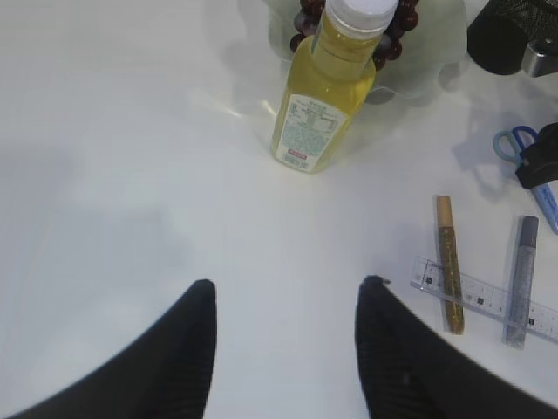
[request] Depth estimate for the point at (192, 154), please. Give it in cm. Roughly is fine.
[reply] 42 cm.
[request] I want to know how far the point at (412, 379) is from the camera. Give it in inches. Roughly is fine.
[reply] 3 in.
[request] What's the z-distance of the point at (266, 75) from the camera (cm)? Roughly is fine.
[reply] 46 cm.
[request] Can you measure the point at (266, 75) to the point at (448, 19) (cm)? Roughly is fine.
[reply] 20 cm.
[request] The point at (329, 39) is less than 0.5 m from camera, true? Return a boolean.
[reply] True
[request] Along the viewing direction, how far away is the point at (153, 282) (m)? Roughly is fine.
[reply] 0.37 m.
